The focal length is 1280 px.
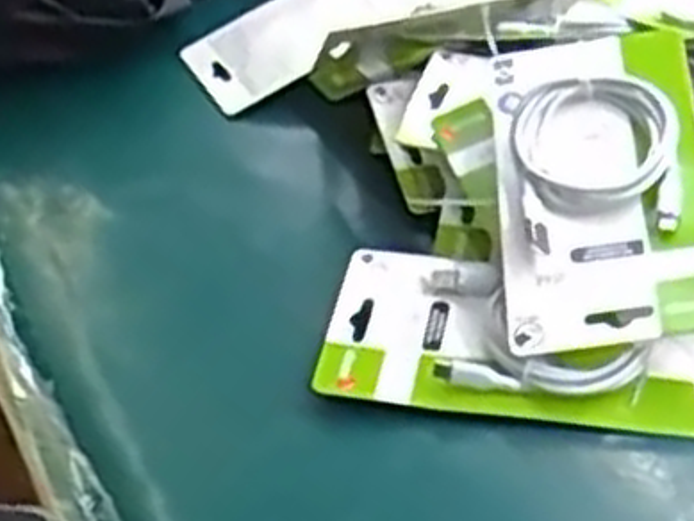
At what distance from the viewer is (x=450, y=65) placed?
736 mm

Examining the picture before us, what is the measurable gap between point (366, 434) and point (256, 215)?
0.187 meters

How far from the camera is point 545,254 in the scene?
58.1 centimetres

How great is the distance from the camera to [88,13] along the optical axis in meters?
0.833

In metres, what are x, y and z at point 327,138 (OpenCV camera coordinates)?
(-0.010, -0.073, 0.785)

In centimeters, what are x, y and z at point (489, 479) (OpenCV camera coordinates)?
(6.1, 9.4, 54.0)

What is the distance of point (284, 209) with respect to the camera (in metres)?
0.709

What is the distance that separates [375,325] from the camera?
0.613 metres

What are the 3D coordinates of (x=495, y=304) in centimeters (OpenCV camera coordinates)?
(7.0, 2.1, 59.8)

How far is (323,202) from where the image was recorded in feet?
2.368

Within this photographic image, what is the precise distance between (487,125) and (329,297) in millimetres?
121

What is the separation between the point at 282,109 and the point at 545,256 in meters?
0.278

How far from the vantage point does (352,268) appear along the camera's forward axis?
2.111ft

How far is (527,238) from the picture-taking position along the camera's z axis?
586mm

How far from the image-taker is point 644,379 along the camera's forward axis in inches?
22.55
